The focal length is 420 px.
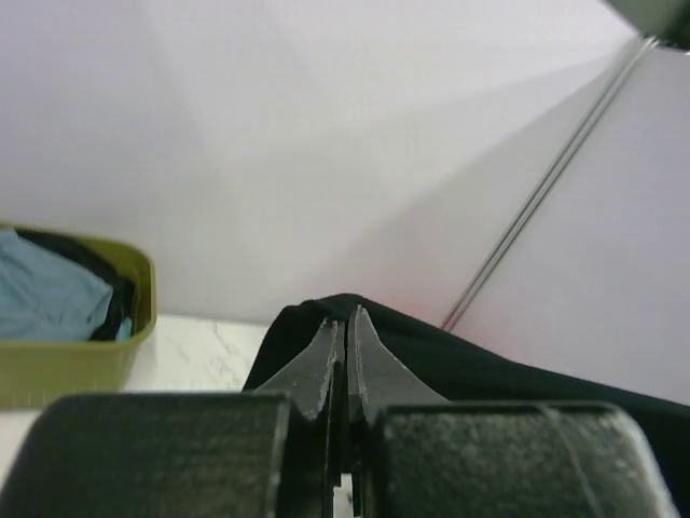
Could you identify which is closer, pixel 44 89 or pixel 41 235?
pixel 44 89

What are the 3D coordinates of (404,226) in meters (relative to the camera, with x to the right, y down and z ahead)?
(0.128, -0.083, 1.011)

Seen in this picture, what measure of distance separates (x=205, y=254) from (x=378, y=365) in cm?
84.2

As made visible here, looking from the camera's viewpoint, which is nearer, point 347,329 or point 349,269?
point 347,329

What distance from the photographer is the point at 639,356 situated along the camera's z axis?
2.739 feet

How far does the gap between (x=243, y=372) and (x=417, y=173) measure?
0.569 meters

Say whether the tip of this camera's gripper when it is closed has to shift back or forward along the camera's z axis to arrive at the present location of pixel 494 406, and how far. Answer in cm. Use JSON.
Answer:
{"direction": "back", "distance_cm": 11.6}

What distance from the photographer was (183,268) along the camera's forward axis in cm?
87.5

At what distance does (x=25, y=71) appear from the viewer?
1.976ft

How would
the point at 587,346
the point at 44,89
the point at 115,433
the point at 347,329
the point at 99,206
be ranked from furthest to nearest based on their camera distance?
the point at 587,346 → the point at 99,206 → the point at 44,89 → the point at 347,329 → the point at 115,433

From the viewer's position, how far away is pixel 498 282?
1156 mm

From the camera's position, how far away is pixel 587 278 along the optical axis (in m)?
0.953

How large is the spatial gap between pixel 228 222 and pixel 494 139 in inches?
24.16

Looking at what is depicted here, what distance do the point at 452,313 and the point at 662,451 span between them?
0.987m

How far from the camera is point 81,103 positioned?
2.123 ft

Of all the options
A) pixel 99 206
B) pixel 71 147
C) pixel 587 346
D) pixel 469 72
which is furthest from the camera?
pixel 587 346

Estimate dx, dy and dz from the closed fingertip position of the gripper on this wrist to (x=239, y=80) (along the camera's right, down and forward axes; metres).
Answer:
(-0.184, -0.320, 0.554)

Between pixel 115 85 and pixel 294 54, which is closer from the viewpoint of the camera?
pixel 115 85

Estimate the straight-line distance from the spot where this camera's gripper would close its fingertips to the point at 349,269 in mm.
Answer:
881

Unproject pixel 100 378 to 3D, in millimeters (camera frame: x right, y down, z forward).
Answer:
(-380, 178, 636)

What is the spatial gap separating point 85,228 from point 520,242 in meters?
0.998

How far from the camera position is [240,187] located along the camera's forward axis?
81.6cm

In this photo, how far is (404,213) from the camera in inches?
38.93

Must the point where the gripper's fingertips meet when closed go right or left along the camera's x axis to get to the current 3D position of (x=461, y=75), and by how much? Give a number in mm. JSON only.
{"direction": "right", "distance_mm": 222}

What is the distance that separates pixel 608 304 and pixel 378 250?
51.7 cm

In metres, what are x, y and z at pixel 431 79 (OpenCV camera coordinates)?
(0.157, -0.353, 0.819)

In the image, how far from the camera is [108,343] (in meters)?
0.601
